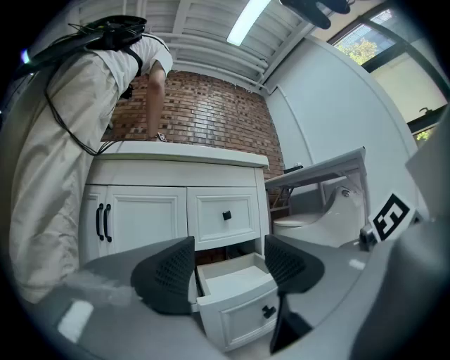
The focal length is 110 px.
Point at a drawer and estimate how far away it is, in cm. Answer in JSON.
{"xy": [211, 231], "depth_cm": 35.3}
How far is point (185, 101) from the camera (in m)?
0.913
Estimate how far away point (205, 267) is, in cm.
30.9
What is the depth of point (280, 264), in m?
0.062
